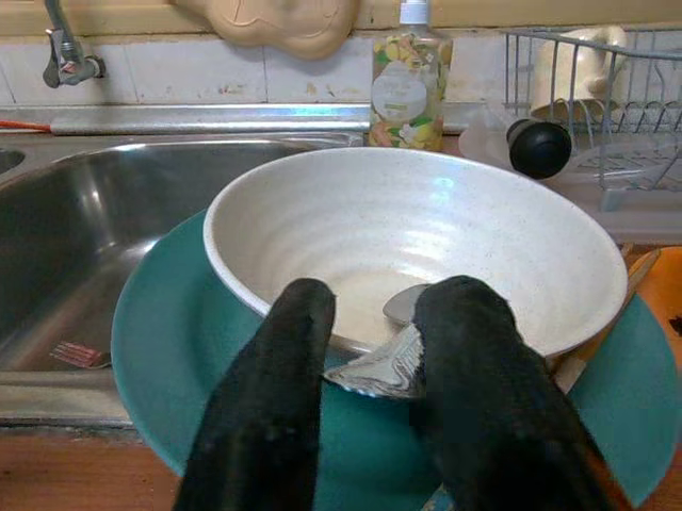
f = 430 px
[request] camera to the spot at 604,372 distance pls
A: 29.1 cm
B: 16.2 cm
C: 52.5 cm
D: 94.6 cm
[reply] B: 16.2 cm
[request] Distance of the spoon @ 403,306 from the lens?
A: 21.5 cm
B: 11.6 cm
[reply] A: 21.5 cm
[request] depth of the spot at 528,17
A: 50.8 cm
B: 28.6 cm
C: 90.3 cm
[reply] A: 50.8 cm
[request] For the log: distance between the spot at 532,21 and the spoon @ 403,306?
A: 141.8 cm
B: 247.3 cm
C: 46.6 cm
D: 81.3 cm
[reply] C: 46.6 cm
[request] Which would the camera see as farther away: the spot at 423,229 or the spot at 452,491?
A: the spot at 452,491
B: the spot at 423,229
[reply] B: the spot at 423,229
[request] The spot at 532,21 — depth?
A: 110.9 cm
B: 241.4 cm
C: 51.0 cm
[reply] C: 51.0 cm
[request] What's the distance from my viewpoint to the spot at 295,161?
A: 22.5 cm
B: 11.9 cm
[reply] A: 22.5 cm
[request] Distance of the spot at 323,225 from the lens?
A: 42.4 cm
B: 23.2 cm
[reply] B: 23.2 cm
